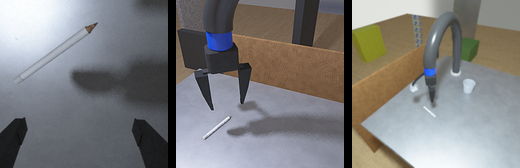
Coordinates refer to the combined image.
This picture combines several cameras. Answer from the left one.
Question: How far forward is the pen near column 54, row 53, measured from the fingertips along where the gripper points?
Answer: 88 mm

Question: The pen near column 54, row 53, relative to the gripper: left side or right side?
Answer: left

